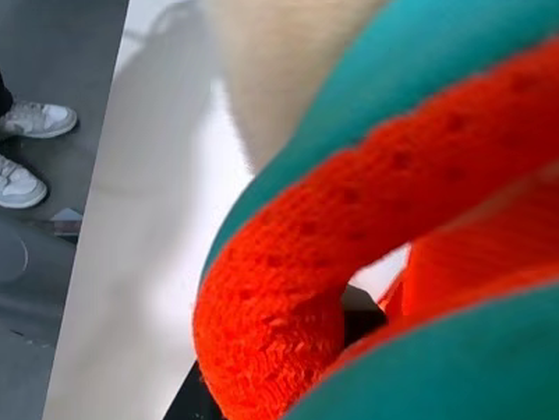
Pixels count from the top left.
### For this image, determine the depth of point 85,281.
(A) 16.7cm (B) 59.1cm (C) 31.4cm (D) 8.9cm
(C) 31.4cm

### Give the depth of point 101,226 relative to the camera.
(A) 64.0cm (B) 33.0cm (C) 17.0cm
(B) 33.0cm

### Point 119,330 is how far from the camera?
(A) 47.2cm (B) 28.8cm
(B) 28.8cm

